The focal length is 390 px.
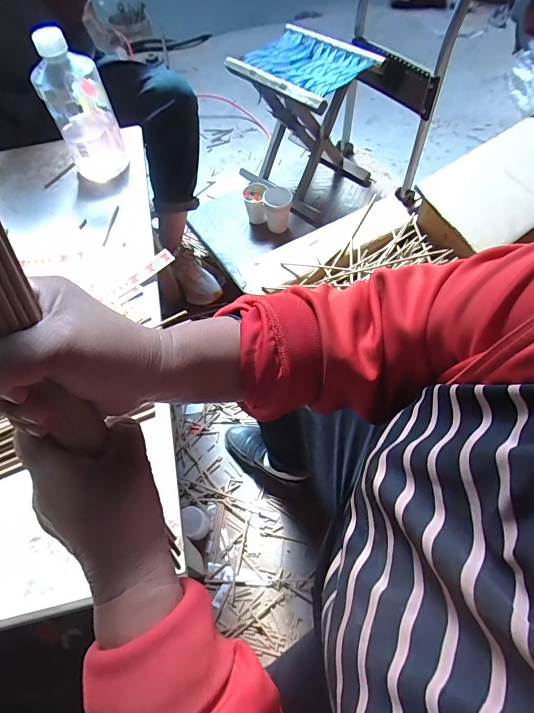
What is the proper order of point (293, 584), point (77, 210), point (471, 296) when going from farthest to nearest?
point (293, 584)
point (77, 210)
point (471, 296)

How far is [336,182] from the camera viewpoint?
1.121 meters

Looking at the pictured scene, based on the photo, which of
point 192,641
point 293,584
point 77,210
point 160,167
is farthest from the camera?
point 160,167

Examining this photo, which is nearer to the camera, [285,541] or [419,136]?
[285,541]

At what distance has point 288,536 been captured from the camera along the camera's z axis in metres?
0.776

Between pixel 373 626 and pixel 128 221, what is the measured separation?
2.028 ft

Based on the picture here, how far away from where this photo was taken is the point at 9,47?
0.857 m

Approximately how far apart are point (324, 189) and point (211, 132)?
64.9 cm

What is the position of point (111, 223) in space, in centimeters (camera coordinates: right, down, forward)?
(-24.7, -21.2, 62.8)

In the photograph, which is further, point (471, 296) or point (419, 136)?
point (419, 136)

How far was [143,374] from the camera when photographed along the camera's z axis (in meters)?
0.222

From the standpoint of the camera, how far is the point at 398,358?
288 millimetres

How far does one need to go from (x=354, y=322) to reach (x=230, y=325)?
9.5cm

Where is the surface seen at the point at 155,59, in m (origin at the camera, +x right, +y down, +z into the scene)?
(-0.511, -1.361, 1.810)

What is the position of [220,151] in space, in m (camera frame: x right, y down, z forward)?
(-0.166, -0.736, 1.415)

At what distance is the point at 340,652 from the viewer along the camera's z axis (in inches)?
8.30

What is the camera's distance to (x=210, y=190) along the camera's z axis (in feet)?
4.278

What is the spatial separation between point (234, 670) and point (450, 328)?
0.785 feet

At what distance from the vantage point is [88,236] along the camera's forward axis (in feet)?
2.008

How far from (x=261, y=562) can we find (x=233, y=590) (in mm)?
69

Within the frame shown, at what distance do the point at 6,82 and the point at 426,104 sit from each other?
0.988 m

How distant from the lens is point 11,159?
734mm

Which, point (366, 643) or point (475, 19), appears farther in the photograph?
point (475, 19)
